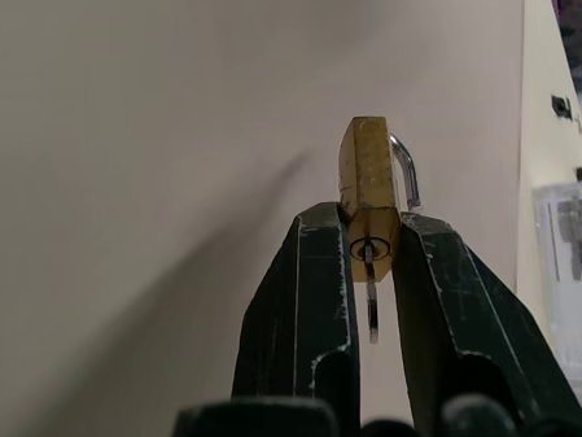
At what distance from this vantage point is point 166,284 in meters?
0.098

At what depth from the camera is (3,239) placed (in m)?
0.078

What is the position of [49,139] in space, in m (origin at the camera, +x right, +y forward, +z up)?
(-0.039, 0.085, 0.013)

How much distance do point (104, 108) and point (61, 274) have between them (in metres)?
0.030

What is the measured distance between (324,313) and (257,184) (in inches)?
2.41

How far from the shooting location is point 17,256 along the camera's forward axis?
0.261 ft

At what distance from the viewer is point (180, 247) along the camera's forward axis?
0.335ft

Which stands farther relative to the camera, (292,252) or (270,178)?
(270,178)

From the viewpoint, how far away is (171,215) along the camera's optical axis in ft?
0.333

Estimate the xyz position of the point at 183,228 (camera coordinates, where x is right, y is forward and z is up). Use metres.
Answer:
(-0.021, 0.103, -0.002)

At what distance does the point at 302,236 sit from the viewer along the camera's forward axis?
0.085 meters

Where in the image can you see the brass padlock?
(368, 165)

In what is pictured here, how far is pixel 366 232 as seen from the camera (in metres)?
0.093

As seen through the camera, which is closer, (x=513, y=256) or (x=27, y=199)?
(x=27, y=199)

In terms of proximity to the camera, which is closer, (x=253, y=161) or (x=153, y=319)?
(x=153, y=319)

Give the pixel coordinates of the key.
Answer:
(372, 307)

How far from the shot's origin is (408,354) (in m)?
0.080
